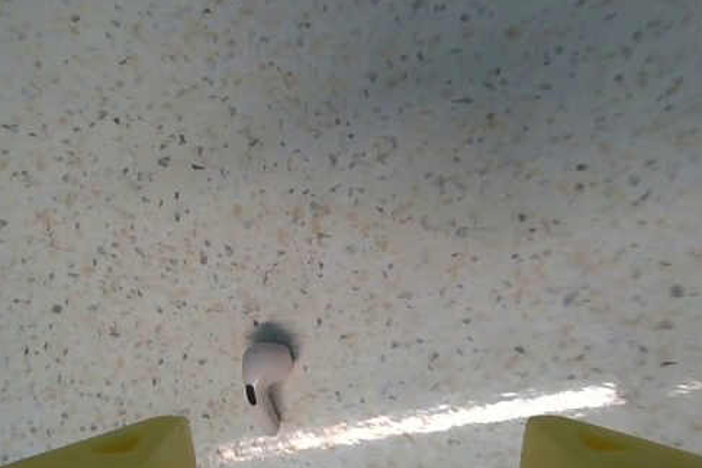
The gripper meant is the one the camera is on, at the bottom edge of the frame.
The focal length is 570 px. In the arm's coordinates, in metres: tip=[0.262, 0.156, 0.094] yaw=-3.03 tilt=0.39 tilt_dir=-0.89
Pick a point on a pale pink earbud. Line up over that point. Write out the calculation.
Pale pink earbud: pixel (267, 360)
Going straight down, the gripper lands at: (415, 309)
Gap right in the image ≈ -0.046 m
Gap up in the image ≈ -0.016 m
Image right, in the arm's axes = (cos(yaw), sin(yaw)) = (cos(-3.03), sin(-3.03)) = (-0.994, -0.111)
Image up, in the arm's axes = (-sin(yaw), cos(yaw)) = (0.111, -0.994)
Move = gap right × image right + gap up × image up = -0.046 × (-0.994, -0.111) + (-0.016) × (0.111, -0.994) = (0.044, 0.021) m
Goal = tip + move = (0.262, 0.156) + (0.044, 0.021) = (0.306, 0.177) m
Distance to move = √(0.044² + 0.021²) = 0.049 m
Lined up before moving (within 0.02 m)? 0.049 ≥ 0.02, so no
